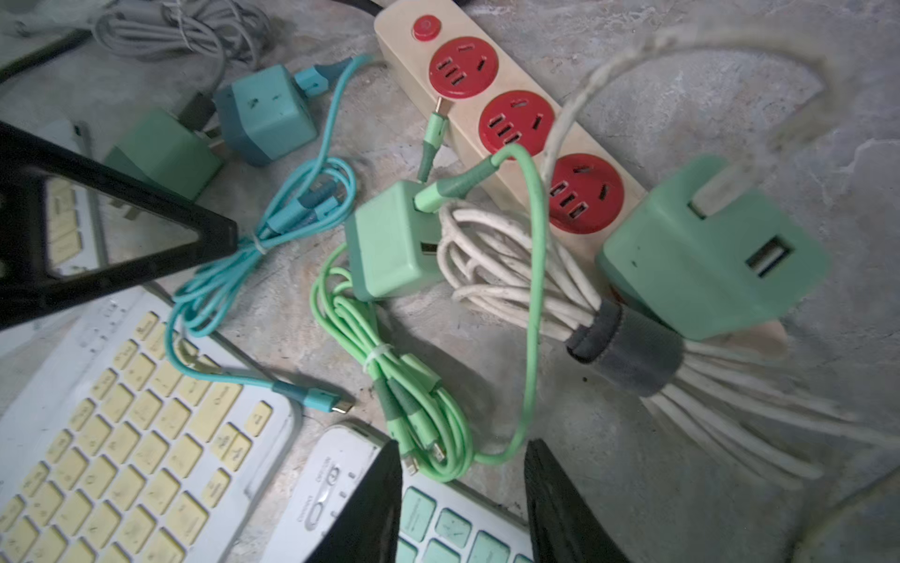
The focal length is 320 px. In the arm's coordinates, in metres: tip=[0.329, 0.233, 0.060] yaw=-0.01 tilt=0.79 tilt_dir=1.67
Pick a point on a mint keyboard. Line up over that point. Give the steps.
Mint keyboard: pixel (452, 531)
Spot straight below the gripper: (469, 440)
Offset right in the picture: about -0.009 m
Offset up in the picture: about -0.034 m
Picture right, in the arm's axes = (cos(yaw), sin(yaw)) = (cos(-0.01), sin(-0.01)) = (1.000, -0.010)
Picture up, in the arm's axes = (-sin(yaw), cos(yaw)) = (0.010, 1.000)
Move = offset right * picture right + offset up * picture up = -0.009 * (1.000, -0.010) + (-0.034) * (0.010, 1.000) = (-0.009, -0.034) m
New position = tip + move = (0.329, 0.233) + (-0.009, -0.034) = (0.320, 0.199) m
Length of the move = sqrt((-0.009)^2 + (-0.034)^2) = 0.035 m
Lined up to begin with (within 0.02 m)? 0.035 >= 0.02, so no
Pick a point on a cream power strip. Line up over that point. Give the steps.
Cream power strip: pixel (400, 48)
Spot straight below the gripper: (469, 440)
Offset right in the picture: about -0.037 m
Offset up in the picture: about 0.189 m
Picture right, in the arm's axes = (cos(yaw), sin(yaw)) = (cos(-0.01), sin(-0.01)) = (1.000, -0.010)
Picture up, in the arm's axes = (-sin(yaw), cos(yaw)) = (0.010, 1.000)
Move = offset right * picture right + offset up * picture up = -0.037 * (1.000, -0.010) + 0.189 * (0.010, 1.000) = (-0.035, 0.189) m
New position = tip + move = (0.329, 0.233) + (-0.035, 0.189) = (0.294, 0.422) m
Length of the move = sqrt((-0.035)^2 + 0.189^2) = 0.192 m
Lined up to begin with (within 0.02 m)? 0.192 >= 0.02, so no
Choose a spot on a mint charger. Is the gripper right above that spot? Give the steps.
Mint charger: pixel (706, 264)
Spot straight below the gripper: (469, 440)
Offset right in the picture: about 0.065 m
Offset up in the picture: about 0.047 m
Picture right, in the arm's axes = (cos(yaw), sin(yaw)) = (cos(-0.01), sin(-0.01)) = (1.000, -0.010)
Picture up, in the arm's axes = (-sin(yaw), cos(yaw)) = (0.010, 1.000)
Move = offset right * picture right + offset up * picture up = 0.065 * (1.000, -0.010) + 0.047 * (0.010, 1.000) = (0.065, 0.046) m
New position = tip + move = (0.329, 0.233) + (0.065, 0.046) = (0.394, 0.279) m
Length of the move = sqrt(0.065^2 + 0.046^2) = 0.080 m
Lined up (within 0.02 m)? 0.080 >= 0.02, so no
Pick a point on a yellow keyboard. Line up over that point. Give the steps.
Yellow keyboard: pixel (122, 438)
Spot straight below the gripper: (469, 440)
Offset right in the picture: about -0.178 m
Offset up in the picture: about -0.004 m
Picture right, in the arm's axes = (cos(yaw), sin(yaw)) = (cos(-0.01), sin(-0.01)) = (1.000, -0.010)
Picture up, in the arm's axes = (-sin(yaw), cos(yaw)) = (0.010, 1.000)
Move = offset right * picture right + offset up * picture up = -0.178 * (1.000, -0.010) + (-0.004) * (0.010, 1.000) = (-0.178, -0.002) m
New position = tip + move = (0.329, 0.233) + (-0.178, -0.002) = (0.151, 0.231) m
Length of the move = sqrt((-0.178)^2 + (-0.002)^2) = 0.178 m
Lined up to begin with (within 0.02 m)? 0.178 >= 0.02, so no
